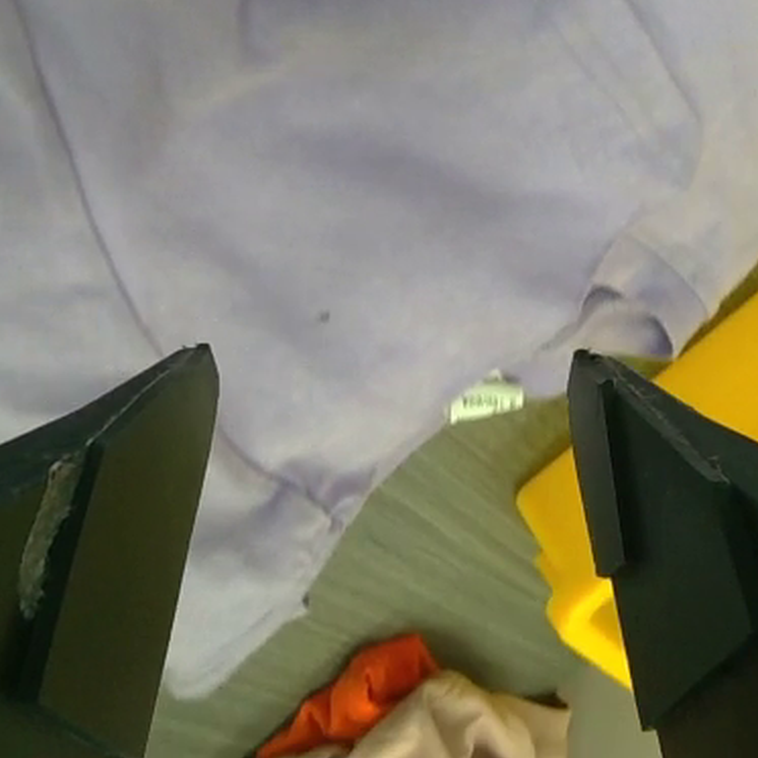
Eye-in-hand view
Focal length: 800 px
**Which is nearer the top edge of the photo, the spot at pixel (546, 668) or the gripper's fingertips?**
the gripper's fingertips

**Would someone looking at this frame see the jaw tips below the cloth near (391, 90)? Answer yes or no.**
yes

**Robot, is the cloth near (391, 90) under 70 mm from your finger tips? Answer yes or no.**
no

